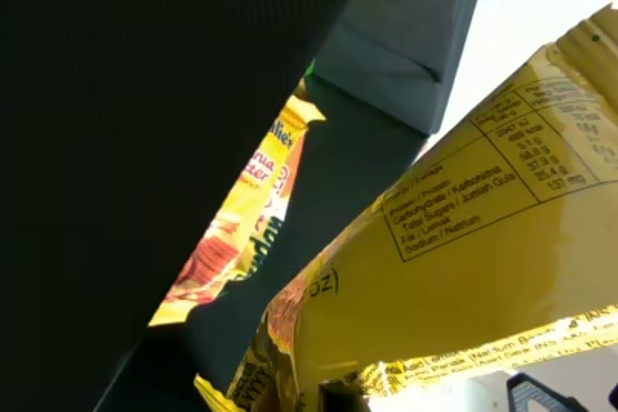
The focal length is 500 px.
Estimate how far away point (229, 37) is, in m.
0.066
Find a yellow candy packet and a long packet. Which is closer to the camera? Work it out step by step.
Yellow candy packet: at (228, 257), depth ≈ 19.5 cm
Long packet: at (575, 232), depth ≈ 7.6 cm
Depths: 7.6 < 19.5
Answer: long packet
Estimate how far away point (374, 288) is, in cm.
8.4
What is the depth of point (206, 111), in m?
0.066
